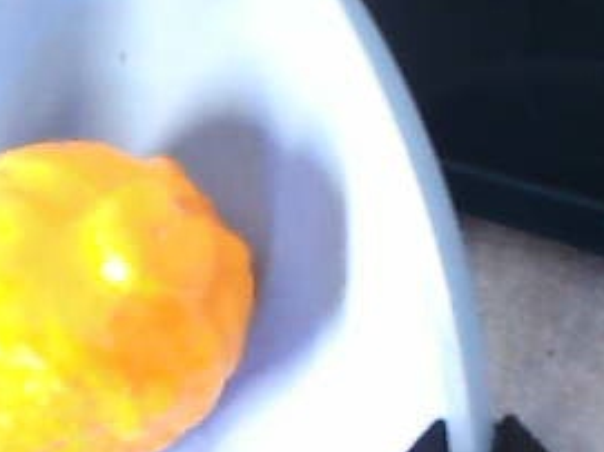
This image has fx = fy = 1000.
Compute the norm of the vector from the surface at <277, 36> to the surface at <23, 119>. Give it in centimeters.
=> 6.7 centimeters.
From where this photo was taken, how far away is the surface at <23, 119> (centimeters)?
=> 18.8 centimeters.
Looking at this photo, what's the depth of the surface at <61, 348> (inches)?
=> 5.5 inches.
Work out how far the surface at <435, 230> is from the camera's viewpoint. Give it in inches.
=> 3.8 inches.
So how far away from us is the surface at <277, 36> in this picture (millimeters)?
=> 139 millimeters.
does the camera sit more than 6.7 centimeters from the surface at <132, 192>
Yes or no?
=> Yes.
